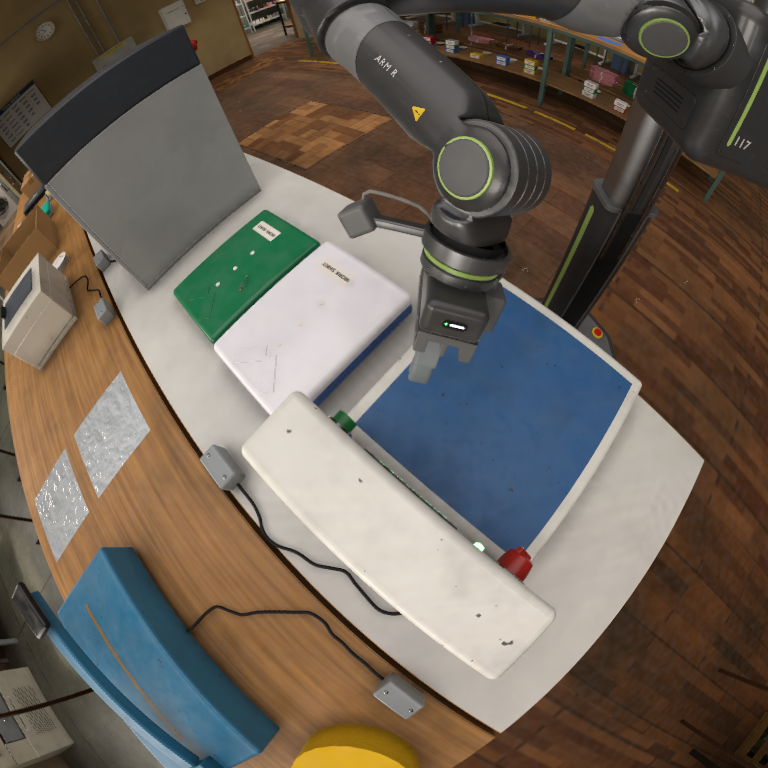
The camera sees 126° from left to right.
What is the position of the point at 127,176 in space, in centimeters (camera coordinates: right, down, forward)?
(-53.5, -43.3, 49.8)

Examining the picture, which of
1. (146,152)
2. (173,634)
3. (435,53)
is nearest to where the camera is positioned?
(435,53)

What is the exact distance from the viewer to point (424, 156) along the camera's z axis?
2.03 metres

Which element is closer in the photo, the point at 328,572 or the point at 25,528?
the point at 328,572

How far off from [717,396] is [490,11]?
79.45 inches

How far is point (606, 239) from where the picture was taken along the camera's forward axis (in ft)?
2.25

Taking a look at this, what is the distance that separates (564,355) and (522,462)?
0.18 m

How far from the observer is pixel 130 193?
1.738 ft

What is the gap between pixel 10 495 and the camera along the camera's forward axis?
152.6cm

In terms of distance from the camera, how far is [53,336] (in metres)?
0.70

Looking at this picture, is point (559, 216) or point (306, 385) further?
point (559, 216)

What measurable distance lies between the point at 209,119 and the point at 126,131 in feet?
0.63

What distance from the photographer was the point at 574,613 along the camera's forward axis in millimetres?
402

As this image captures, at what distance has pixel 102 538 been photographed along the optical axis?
1.710ft

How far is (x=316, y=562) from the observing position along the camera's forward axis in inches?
18.94

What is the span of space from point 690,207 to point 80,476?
3641 millimetres

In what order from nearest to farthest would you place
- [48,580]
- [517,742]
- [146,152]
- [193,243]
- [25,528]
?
1. [146,152]
2. [193,243]
3. [517,742]
4. [48,580]
5. [25,528]

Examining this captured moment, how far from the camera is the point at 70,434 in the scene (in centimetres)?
61.8

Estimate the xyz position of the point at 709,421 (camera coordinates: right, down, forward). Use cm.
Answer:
(165.4, 19.1, 122.0)

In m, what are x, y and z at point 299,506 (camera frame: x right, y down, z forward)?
(-0.077, 0.112, 0.298)

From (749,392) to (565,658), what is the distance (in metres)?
2.04

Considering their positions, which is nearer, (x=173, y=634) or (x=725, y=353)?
(x=173, y=634)

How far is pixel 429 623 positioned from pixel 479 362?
14.37 inches
